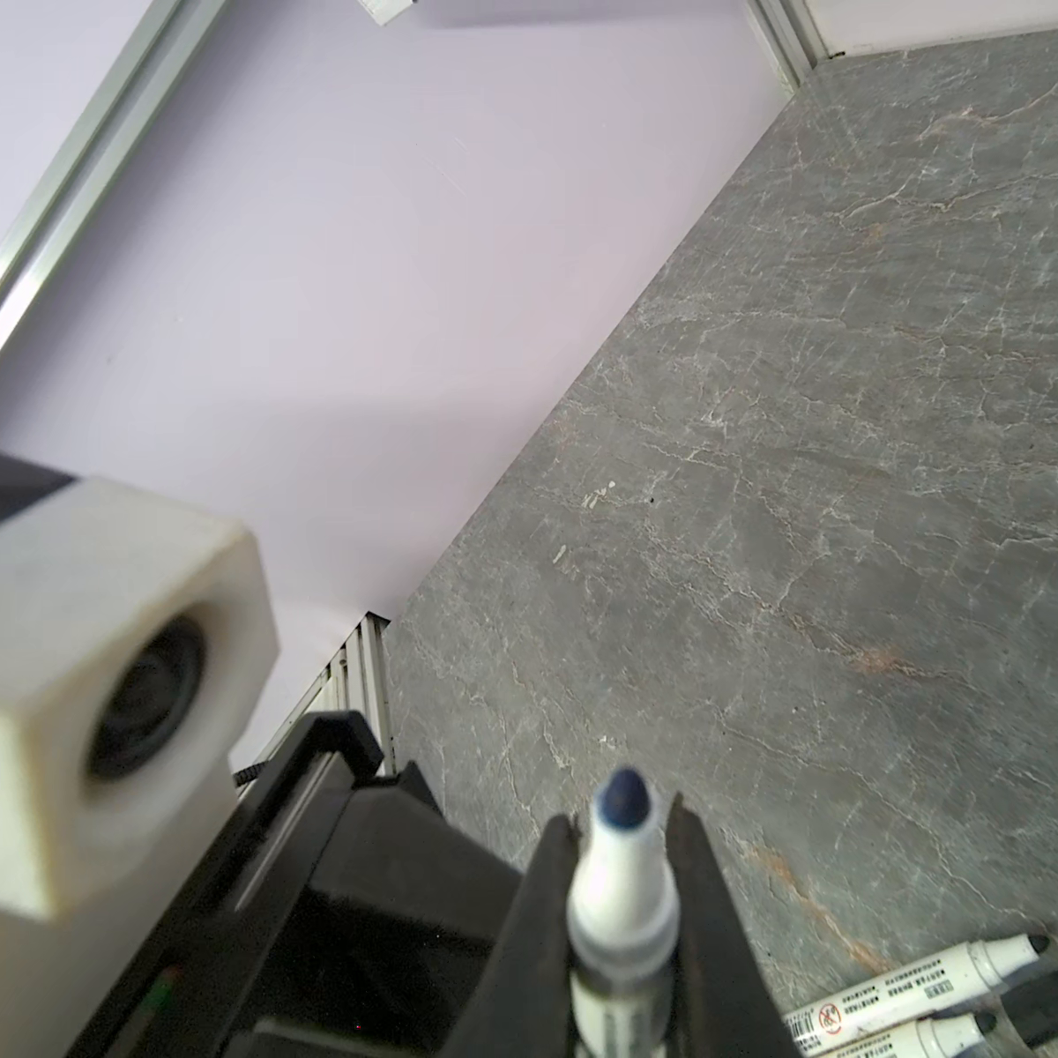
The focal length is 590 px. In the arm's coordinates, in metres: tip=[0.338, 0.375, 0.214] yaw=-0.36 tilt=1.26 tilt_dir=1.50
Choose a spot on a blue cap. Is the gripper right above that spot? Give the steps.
Blue cap: pixel (622, 806)
Where the gripper would land: (611, 848)
Offset right in the picture ≈ 0.026 m
Offset up in the picture ≈ -0.004 m
Picture right, in the arm's axes = (cos(yaw), sin(yaw)) = (cos(-0.36), sin(-0.36)) = (0.936, -0.352)
Picture up, in the arm's axes = (-sin(yaw), cos(yaw)) = (0.352, 0.936)
Move = offset right × picture right + offset up × picture up = 0.026 × (0.936, -0.352) + (-0.004) × (0.352, 0.936) = (0.023, -0.013) m
Goal = tip + move = (0.338, 0.375) + (0.023, -0.013) = (0.361, 0.362) m
Length of the move = √(0.023² + (-0.013)²) = 0.026 m
Lined up (within 0.02 m)? 0.026 ≥ 0.02, so no
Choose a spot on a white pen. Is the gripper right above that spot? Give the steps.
White pen: pixel (957, 975)
Where the gripper would land: (611, 848)
Offset right in the picture ≈ -0.007 m (as if seen from straight overhead; perspective puts the point's pixel right of the landing spot)
Offset up in the picture ≈ -0.009 m
Picture right, in the arm's axes = (cos(yaw), sin(yaw)) = (cos(-0.36), sin(-0.36)) = (0.936, -0.352)
Picture up, in the arm's axes = (-sin(yaw), cos(yaw)) = (0.352, 0.936)
Move = offset right × picture right + offset up × picture up = -0.007 × (0.936, -0.352) + (-0.009) × (0.352, 0.936) = (-0.010, -0.006) m
Goal = tip + move = (0.338, 0.375) + (-0.010, -0.006) = (0.328, 0.369) m
Length of the move = √((-0.010)² + (-0.006)²) = 0.012 m
Lined up (within 0.02 m)? 0.012 < 0.02, so yes
